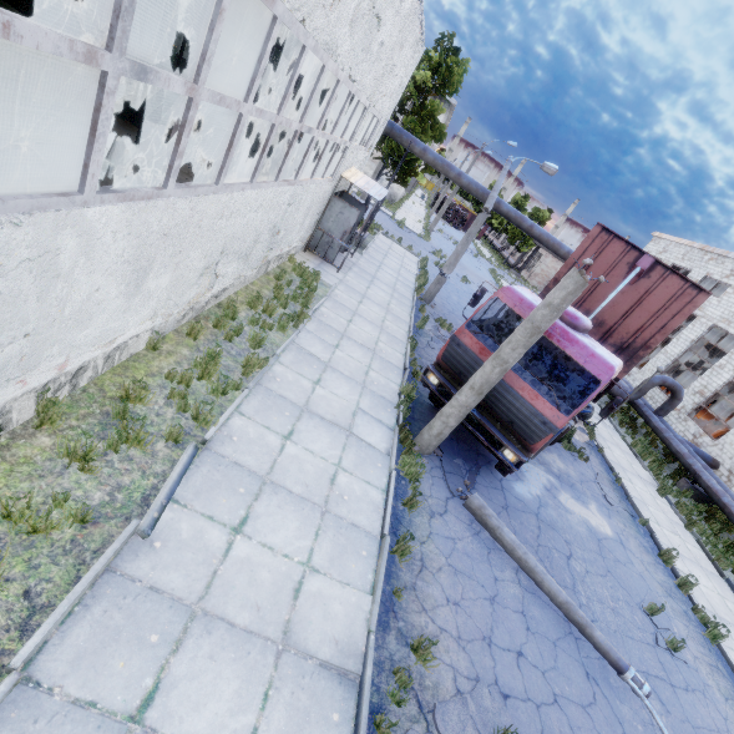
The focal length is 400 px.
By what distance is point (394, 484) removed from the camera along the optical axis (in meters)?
7.16

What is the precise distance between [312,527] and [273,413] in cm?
228

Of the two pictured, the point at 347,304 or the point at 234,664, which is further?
the point at 347,304

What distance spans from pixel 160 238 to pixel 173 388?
2167mm

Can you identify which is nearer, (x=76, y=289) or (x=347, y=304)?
(x=76, y=289)

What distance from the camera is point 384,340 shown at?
492 inches

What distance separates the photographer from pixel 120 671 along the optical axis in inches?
138

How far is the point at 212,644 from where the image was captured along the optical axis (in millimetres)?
3995

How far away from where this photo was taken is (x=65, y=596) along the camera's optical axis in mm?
3731

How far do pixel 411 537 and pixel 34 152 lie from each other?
12.1 metres

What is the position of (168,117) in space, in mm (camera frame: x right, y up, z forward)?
(-7596, 9567, 15894)

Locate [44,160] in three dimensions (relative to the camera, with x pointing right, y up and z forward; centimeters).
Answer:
(-762, 488, 984)

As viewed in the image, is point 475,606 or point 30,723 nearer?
point 30,723

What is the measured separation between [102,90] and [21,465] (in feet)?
12.6

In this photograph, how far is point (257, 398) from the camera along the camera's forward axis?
7.28 m

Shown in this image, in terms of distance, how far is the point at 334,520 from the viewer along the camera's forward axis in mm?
6004

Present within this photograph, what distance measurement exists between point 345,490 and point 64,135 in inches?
501

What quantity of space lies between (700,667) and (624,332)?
7.41 meters

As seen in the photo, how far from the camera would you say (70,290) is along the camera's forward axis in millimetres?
4304

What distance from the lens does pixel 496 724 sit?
15.7ft

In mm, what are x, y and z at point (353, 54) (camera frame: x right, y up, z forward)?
(-266, 6409, 8383)

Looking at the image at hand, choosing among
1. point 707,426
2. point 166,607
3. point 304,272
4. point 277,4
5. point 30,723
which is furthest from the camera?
point 707,426

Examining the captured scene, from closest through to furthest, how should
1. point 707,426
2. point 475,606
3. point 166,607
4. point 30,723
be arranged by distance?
1. point 30,723
2. point 166,607
3. point 475,606
4. point 707,426
